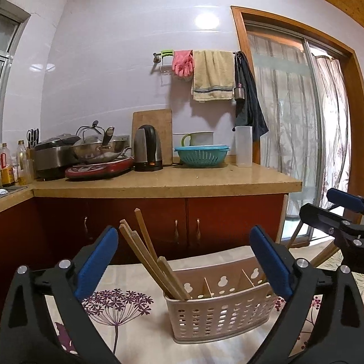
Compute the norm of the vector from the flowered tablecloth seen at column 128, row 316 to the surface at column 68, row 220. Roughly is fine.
about 523 mm
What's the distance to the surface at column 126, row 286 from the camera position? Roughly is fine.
about 354 mm
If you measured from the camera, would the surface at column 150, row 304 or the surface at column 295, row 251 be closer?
the surface at column 150, row 304
